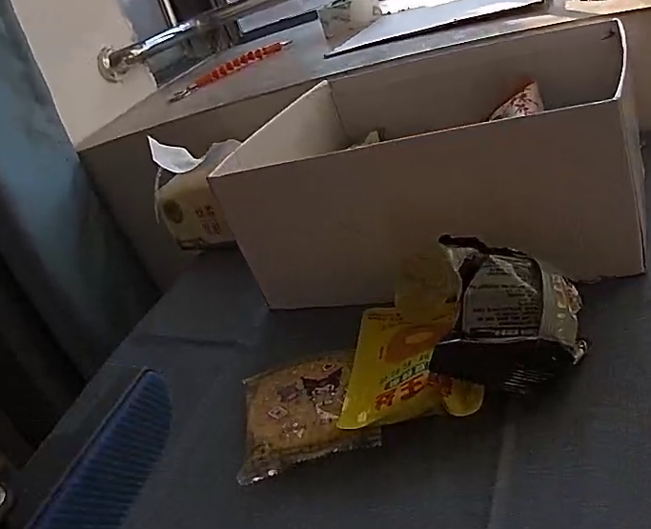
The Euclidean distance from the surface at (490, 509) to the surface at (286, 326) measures 23.0 cm.
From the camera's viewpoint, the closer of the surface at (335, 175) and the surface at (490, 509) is the surface at (490, 509).
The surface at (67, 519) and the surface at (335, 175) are 31.0 cm apart.
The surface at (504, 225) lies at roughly 34.6 cm from the camera.
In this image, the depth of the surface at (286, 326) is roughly 44.2 cm.
